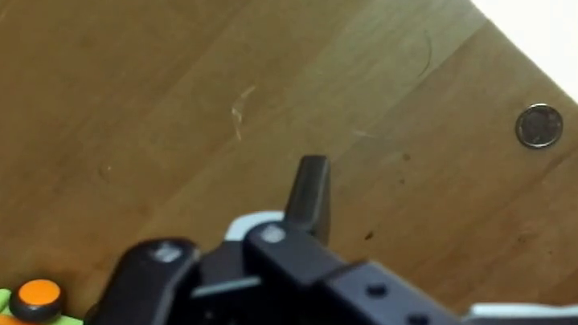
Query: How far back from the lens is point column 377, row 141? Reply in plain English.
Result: Point column 377, row 141 lies at roughly 31.2 cm from the camera.
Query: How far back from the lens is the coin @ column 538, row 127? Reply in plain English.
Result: The coin @ column 538, row 127 lies at roughly 29.3 cm from the camera.
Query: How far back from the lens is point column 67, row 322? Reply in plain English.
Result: Point column 67, row 322 lies at roughly 38.5 cm from the camera.
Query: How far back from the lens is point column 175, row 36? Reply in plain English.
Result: Point column 175, row 36 lies at roughly 30.6 cm from the camera.
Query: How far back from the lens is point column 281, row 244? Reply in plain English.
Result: Point column 281, row 244 lies at roughly 11.5 cm from the camera.
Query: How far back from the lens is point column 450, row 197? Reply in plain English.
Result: Point column 450, row 197 lies at roughly 31.9 cm from the camera.
